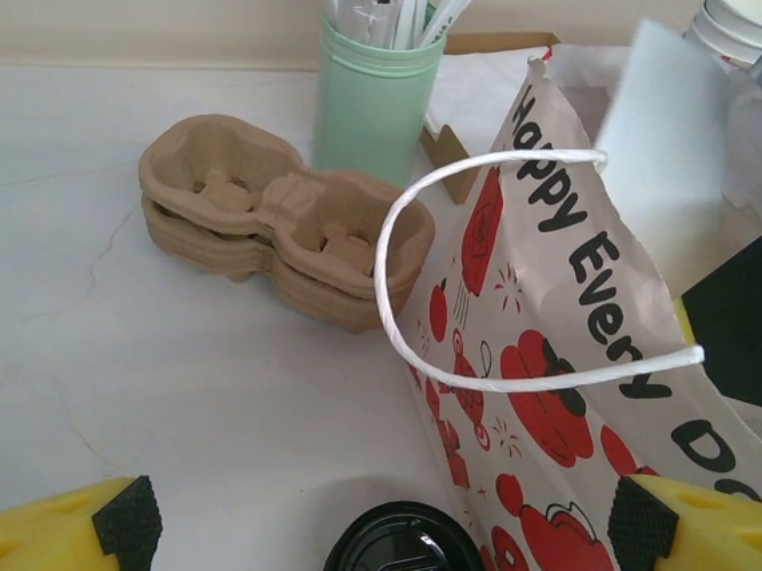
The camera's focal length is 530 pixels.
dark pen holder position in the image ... No dark pen holder in view.
